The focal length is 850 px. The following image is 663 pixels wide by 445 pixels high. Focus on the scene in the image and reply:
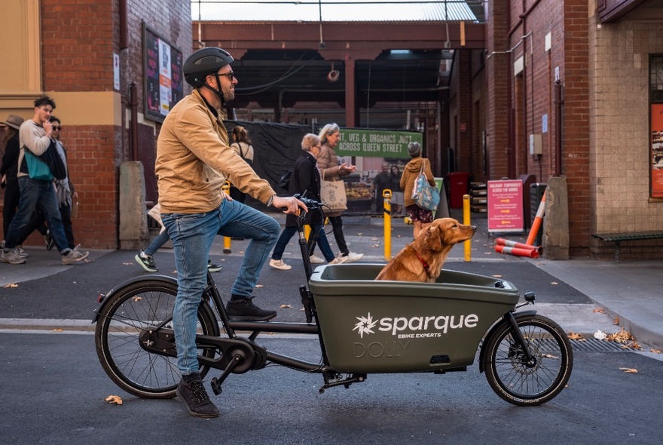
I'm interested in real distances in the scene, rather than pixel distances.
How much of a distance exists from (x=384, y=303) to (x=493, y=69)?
16372 mm

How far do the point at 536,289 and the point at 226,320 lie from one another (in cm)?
549

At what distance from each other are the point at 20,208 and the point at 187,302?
6542 millimetres

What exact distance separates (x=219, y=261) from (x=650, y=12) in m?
6.94

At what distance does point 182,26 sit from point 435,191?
751cm

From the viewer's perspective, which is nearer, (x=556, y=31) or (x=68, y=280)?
(x=68, y=280)

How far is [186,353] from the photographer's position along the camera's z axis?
4.76 metres

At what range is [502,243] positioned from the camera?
43.8ft

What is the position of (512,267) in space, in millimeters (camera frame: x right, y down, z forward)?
(2433, 602, 11359)

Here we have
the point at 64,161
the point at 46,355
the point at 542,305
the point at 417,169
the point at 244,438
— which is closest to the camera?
the point at 244,438

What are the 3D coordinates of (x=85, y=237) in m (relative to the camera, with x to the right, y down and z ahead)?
(-3.67, 0.22, 12.62)

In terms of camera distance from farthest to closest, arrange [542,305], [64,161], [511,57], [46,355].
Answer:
1. [511,57]
2. [64,161]
3. [542,305]
4. [46,355]

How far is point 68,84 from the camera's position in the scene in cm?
1256

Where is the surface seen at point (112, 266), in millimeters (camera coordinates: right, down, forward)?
(-2820, 568, 10898)

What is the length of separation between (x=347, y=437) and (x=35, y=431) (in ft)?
5.45

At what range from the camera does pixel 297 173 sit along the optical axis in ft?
35.7

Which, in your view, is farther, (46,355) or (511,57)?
(511,57)

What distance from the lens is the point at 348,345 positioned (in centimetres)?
455

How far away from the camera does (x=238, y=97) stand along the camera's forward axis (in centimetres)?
3303

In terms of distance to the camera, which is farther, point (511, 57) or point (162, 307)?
point (511, 57)

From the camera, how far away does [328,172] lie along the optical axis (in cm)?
1182

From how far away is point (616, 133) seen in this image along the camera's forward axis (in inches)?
476

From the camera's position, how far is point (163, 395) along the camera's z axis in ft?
16.8
